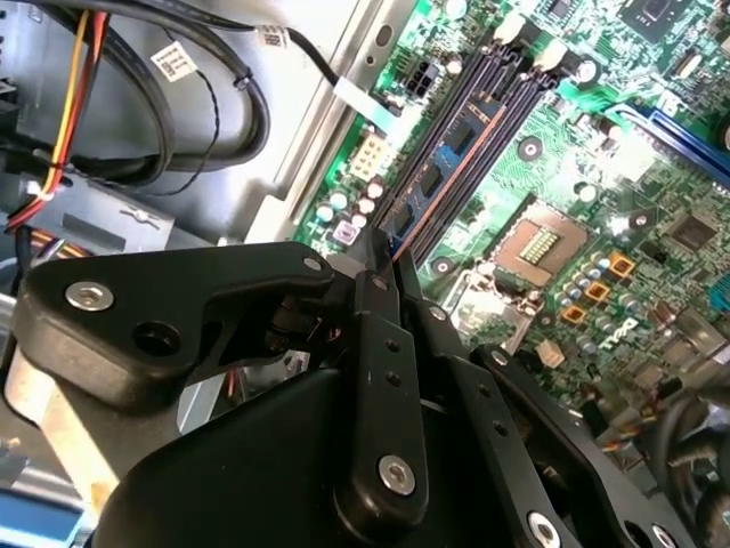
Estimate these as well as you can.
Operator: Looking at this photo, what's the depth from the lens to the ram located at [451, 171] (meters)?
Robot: 0.144 m.
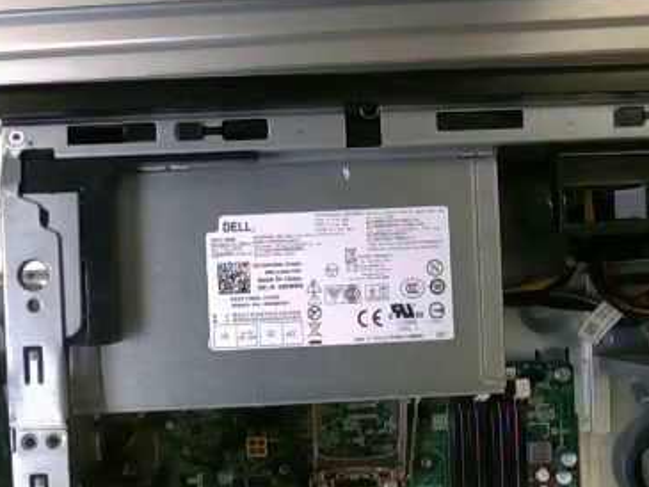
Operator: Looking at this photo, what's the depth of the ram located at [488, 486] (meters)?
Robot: 0.368 m.
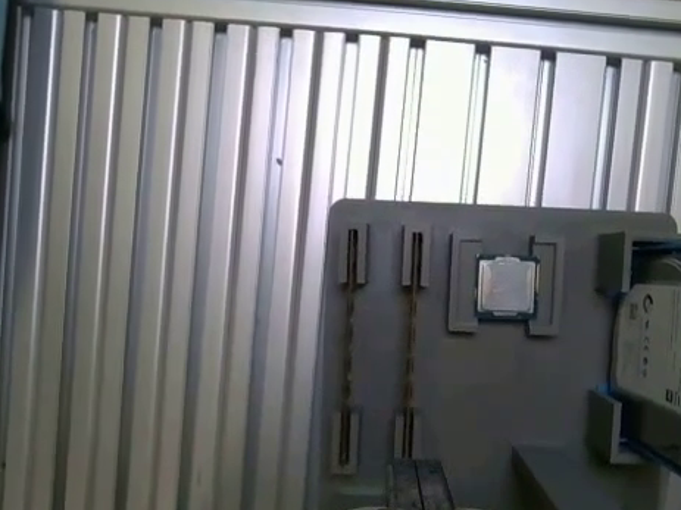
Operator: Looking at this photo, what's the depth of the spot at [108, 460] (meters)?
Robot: 0.362 m.
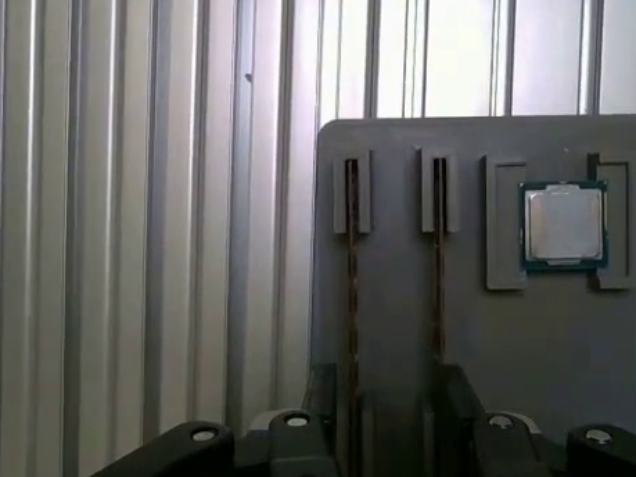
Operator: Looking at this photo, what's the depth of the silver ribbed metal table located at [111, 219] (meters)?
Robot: 0.264 m.
